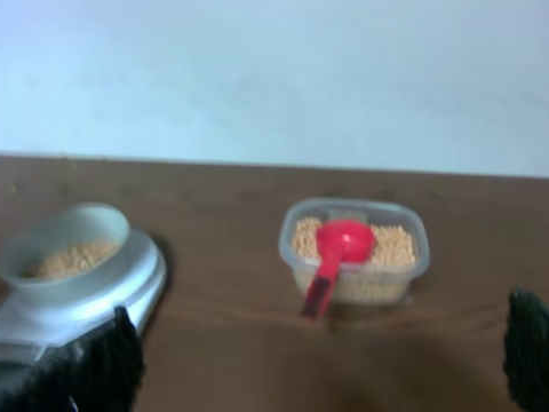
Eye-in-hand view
Query: need to line the fingers up with the white scale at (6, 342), which way, left or right?
A) left B) right
Result: A
Query: you're the gripper. is the red scoop less than 22cm from your fingertips?
A) Yes B) No
Result: B
Query: Forward distance along the gripper's axis, fingertips to the white scale?
A) 18.5cm B) 35.5cm C) 9.7cm
Result: A
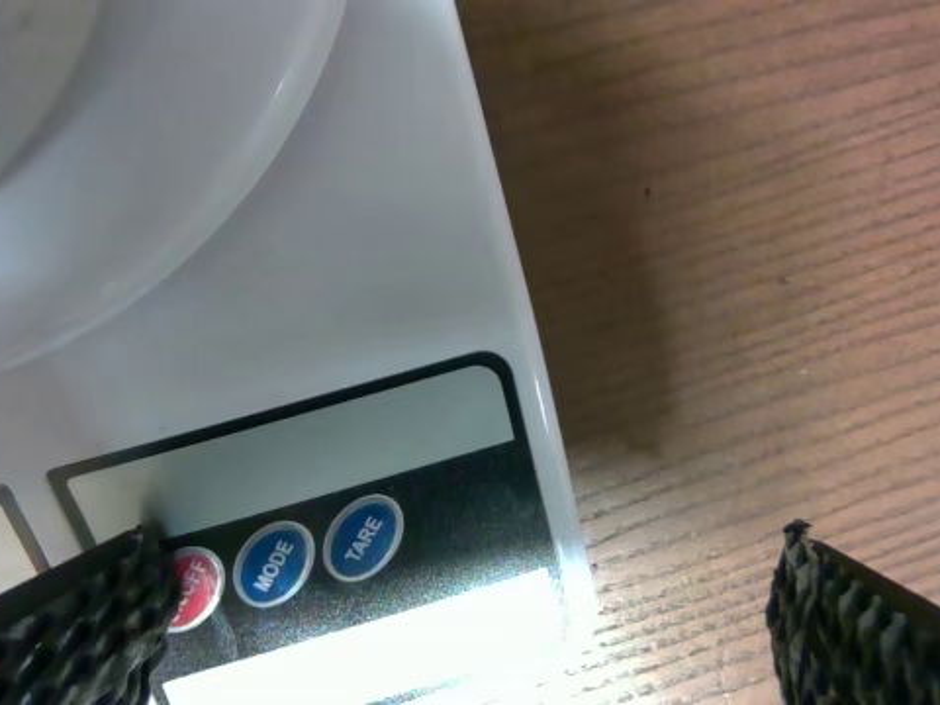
Query: need to line the fingers up with the scale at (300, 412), which way, left or right?
A) left B) right
Result: A
Query: you're the gripper. is the red button less than 2cm from your fingertips?
A) No B) Yes
Result: A
Query: Forward distance along the gripper's axis, fingertips to the scale? Answer in cm.
Result: 0.9cm
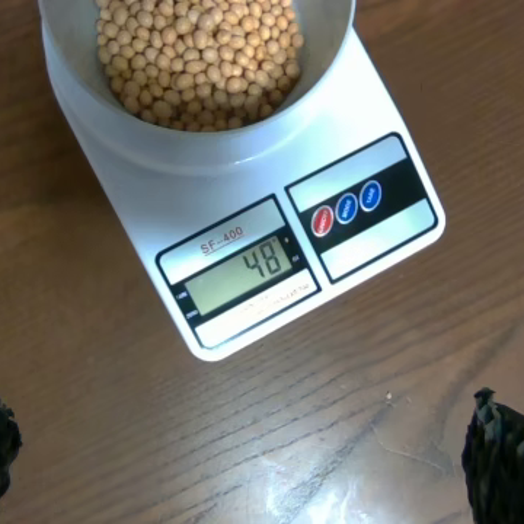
Query: you're the gripper. is the white scale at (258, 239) less than 24cm from your fingertips?
A) No B) Yes
Result: B
Query: Forward distance along the gripper's axis, fingertips to the display?
A) 25.3cm B) 14.2cm
Result: B
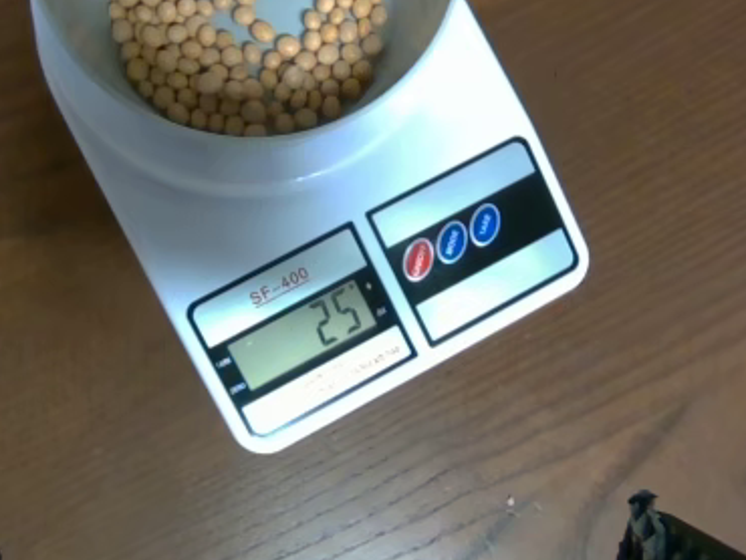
Query: you're the gripper. is the white scale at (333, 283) less than 10cm from your fingertips?
A) No B) Yes
Result: A
